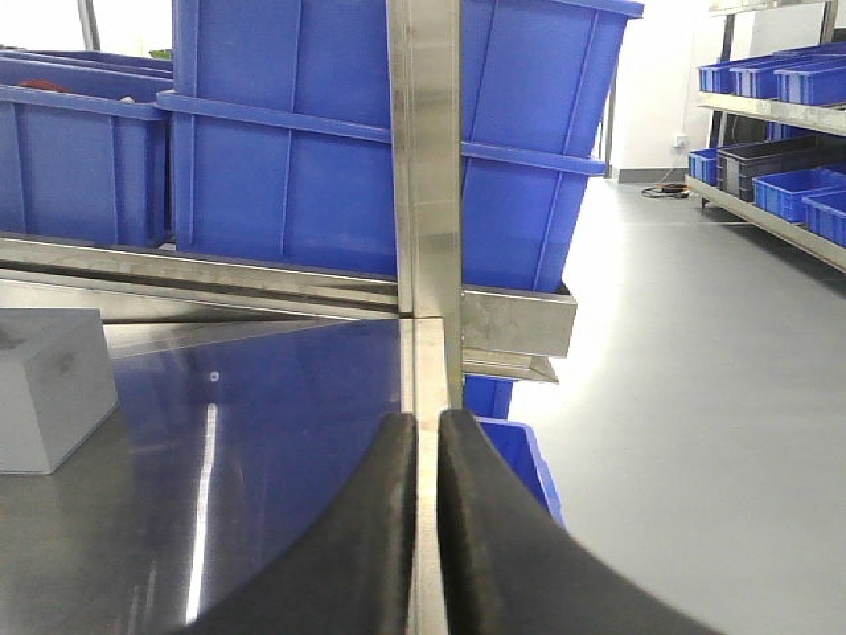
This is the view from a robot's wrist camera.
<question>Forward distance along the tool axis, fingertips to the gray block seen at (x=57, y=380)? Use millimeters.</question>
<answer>286 mm</answer>
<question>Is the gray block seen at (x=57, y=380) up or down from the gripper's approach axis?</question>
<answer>down</answer>
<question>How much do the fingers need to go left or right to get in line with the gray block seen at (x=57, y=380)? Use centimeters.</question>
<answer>23.7 cm to the left</answer>
